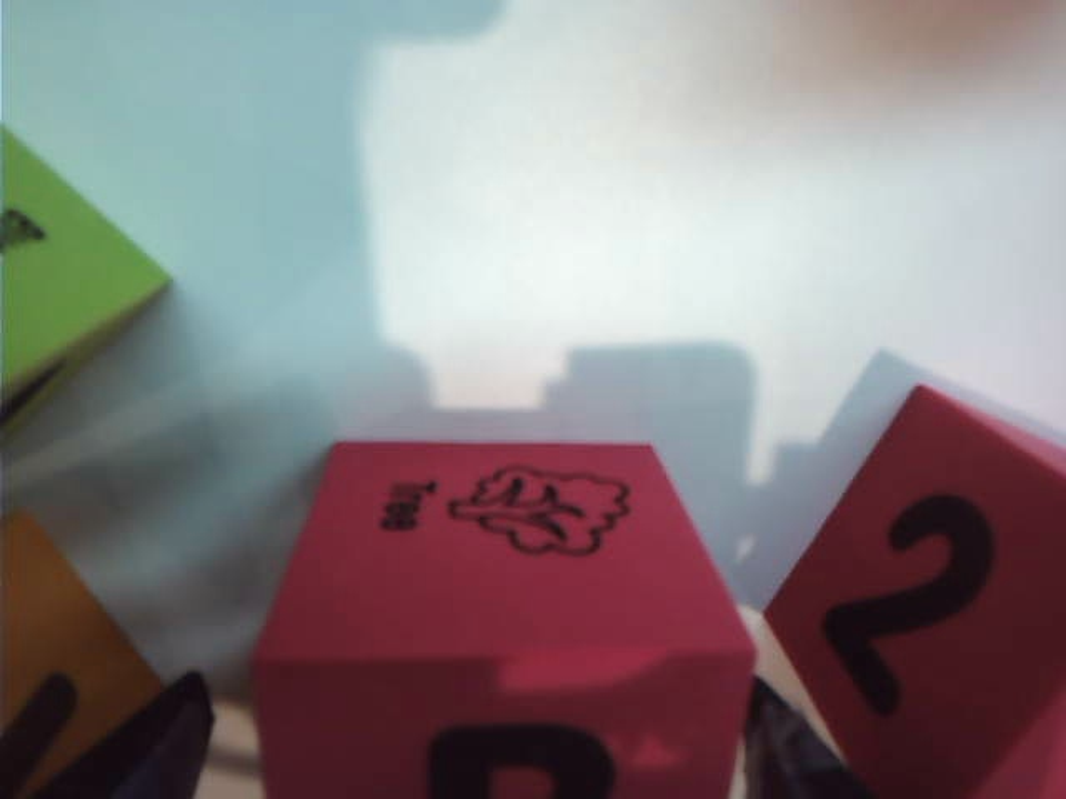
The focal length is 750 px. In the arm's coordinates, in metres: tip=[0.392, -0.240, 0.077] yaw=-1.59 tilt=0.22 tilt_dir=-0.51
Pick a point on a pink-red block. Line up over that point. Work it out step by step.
Pink-red block: at (505, 623)
Spot straight below the gripper: (473, 704)
Gap right in the image ~ 0.004 m
Gap up in the image ~ 0.020 m
Image right, in the arm's axes = (cos(yaw), sin(yaw)) = (cos(-1.59), sin(-1.59)) = (-0.019, -1.000)
Image up, in the arm's axes = (-sin(yaw), cos(yaw)) = (1.000, -0.019)
Move = gap right * image right + gap up * image up = 0.004 * (-0.019, -1.000) + 0.020 * (1.000, -0.019) = (0.020, -0.004) m
Goal = tip + move = (0.392, -0.240) + (0.020, -0.004) = (0.412, -0.244) m
Distance to move = sqrt(0.020**2 + (-0.004)**2) = 0.02040 m
Lined up before moving (within 0.02 m)? 0.02040 >= 0.02, so no
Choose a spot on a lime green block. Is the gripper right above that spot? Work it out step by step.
Lime green block: at (79, 278)
Spot straight below the gripper: (473, 704)
Gap right in the image ~ -0.044 m
Gap up in the image ~ 0.051 m
Image right, in the arm's axes = (cos(yaw), sin(yaw)) = (cos(-1.59), sin(-1.59)) = (-0.019, -1.000)
Image up, in the arm's axes = (-sin(yaw), cos(yaw)) = (1.000, -0.019)
Move = gap right * image right + gap up * image up = -0.044 * (-0.019, -1.000) + 0.051 * (1.000, -0.019) = (0.052, 0.043) m
Goal = tip + move = (0.392, -0.240) + (0.052, 0.043) = (0.444, -0.197) m
Distance to move = sqrt(0.052**2 + 0.043**2) = 0.067 m
Lined up (within 0.02 m)? 0.067 >= 0.02, so no
